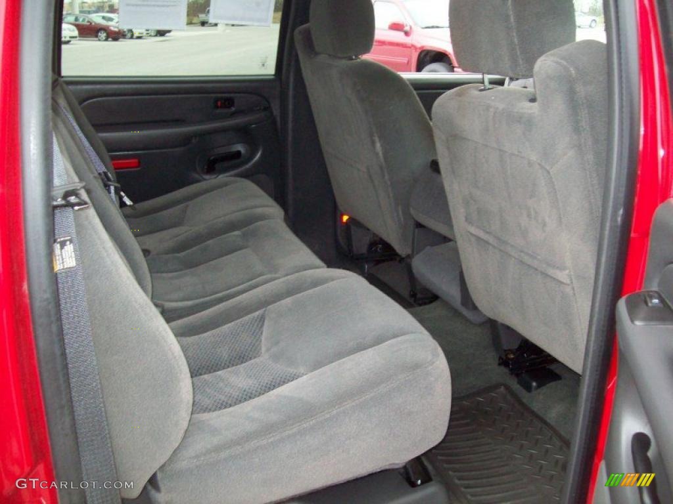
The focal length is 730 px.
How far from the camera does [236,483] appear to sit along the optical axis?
1140 mm

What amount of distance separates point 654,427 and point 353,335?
0.55 meters

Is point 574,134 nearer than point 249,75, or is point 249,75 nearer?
point 574,134

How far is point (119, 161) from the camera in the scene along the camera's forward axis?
2465 mm

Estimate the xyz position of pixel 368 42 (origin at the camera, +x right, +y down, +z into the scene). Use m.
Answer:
(0.09, -0.60, 2.08)

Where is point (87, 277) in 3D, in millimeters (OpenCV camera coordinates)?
(-348, 35, 1021)

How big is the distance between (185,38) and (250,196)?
0.62 metres

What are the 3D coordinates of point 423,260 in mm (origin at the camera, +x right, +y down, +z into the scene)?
(267, 27, 2238)

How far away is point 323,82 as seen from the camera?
2219 millimetres

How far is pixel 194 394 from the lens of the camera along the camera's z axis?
1.23 meters

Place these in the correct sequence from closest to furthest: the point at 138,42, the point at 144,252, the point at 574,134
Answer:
the point at 574,134 → the point at 144,252 → the point at 138,42

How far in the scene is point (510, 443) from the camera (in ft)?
5.61

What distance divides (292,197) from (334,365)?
1513mm

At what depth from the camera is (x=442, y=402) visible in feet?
4.02

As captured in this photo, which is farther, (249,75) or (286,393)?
(249,75)

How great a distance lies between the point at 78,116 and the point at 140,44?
60cm

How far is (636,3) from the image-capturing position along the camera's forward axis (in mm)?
1002

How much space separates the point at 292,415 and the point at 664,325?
1.84 ft

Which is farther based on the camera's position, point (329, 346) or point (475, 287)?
point (475, 287)

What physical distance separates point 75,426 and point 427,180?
4.63ft

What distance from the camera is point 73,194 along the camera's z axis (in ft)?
3.21

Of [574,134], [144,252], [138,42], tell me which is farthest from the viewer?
[138,42]

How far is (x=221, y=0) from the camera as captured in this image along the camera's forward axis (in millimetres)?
2330
